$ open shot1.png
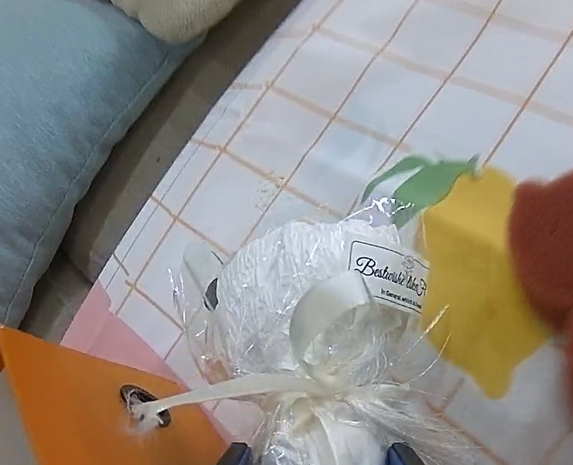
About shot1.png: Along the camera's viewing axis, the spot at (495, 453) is 18.5 centimetres out.
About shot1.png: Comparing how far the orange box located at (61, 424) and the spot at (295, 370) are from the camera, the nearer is the spot at (295, 370).
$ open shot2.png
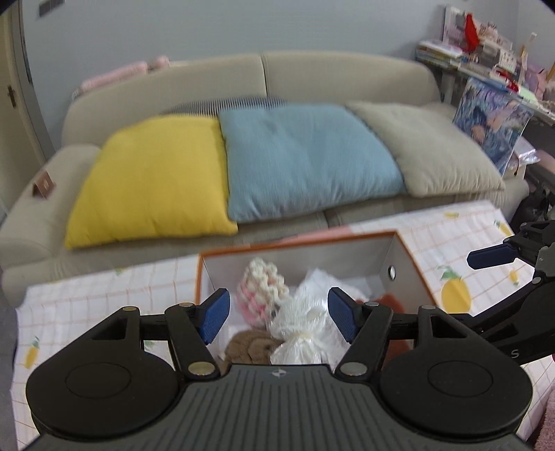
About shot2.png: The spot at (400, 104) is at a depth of 111.9 centimetres.
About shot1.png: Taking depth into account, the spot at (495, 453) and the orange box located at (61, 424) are 16.4 centimetres apart.
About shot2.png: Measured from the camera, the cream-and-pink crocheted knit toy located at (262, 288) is 34.2 centimetres away.
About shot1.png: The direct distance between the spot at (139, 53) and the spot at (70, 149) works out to 8.9 centimetres.
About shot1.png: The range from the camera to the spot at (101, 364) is 24.0 centimetres.
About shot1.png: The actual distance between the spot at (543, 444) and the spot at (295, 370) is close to 11.0 centimetres.
